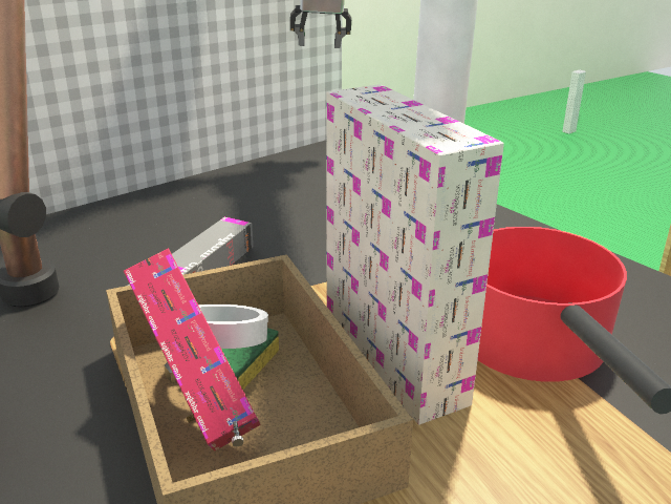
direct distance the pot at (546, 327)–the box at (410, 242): 18.6 centimetres
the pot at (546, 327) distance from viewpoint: 70.0 centimetres
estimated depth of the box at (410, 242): 61.4 centimetres
